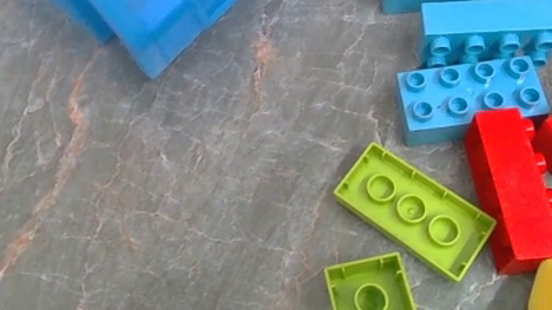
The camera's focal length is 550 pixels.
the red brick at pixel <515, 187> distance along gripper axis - 11.2 centimeters
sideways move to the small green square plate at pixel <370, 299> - 4.6 centimeters to the right
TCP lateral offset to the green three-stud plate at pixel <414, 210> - 7.0 centimeters to the right
